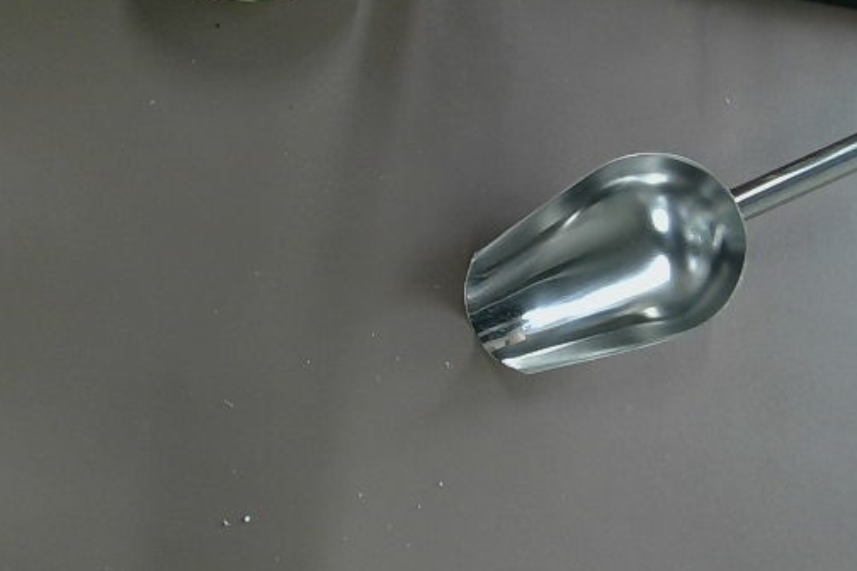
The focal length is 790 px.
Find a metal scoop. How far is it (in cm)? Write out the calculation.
Pixel: (628, 259)
Edge pixels: (650, 154), (724, 303)
Apparent span = sqrt((724 - 650)^2 + (303 - 154)^2) = 166 px
Real span: about 8.6 cm
Depth = focal length * real span / apparent span = 790 * 8.6 / 166 = 40.9 cm
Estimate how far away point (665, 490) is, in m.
0.425
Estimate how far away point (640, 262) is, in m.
0.414
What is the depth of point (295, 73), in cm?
45.4
